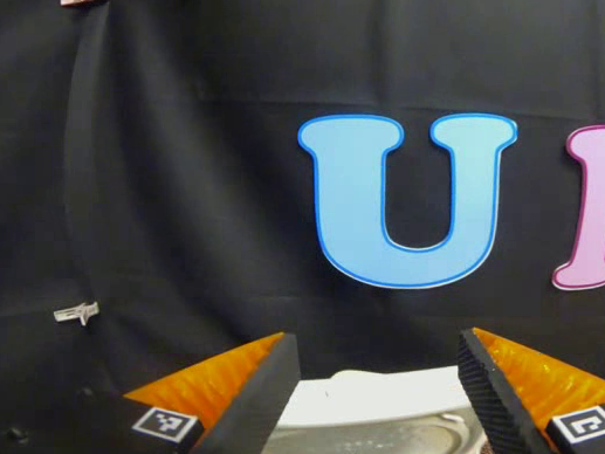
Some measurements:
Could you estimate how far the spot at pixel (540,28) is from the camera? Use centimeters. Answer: 40.3 cm from the camera.
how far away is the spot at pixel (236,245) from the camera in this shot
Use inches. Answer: Close to 26.1 in.
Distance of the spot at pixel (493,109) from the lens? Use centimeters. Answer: Around 48.4 cm.
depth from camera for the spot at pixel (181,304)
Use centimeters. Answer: It's roughly 71.9 cm from the lens.
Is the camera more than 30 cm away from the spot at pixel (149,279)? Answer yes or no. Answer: Yes
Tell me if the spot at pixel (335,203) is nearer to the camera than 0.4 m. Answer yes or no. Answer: No
